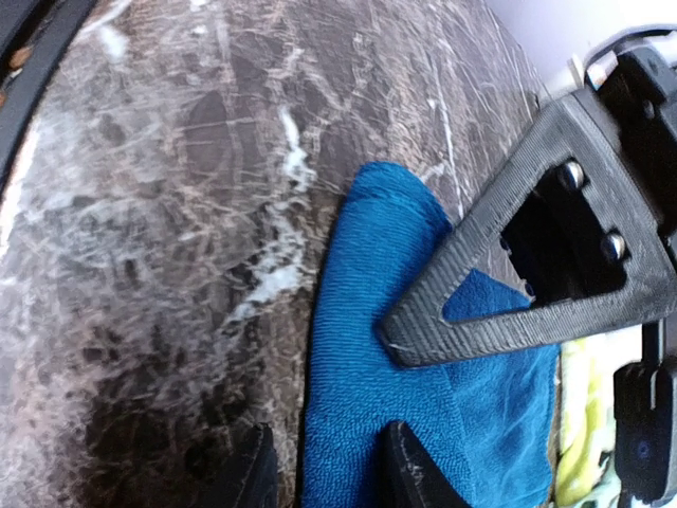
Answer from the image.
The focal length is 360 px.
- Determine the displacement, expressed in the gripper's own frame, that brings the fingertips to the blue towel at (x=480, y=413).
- Right by 77 mm, down by 55 mm, forward by 49 mm.
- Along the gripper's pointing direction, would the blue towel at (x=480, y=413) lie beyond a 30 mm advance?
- Yes.
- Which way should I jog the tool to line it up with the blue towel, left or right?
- Right.
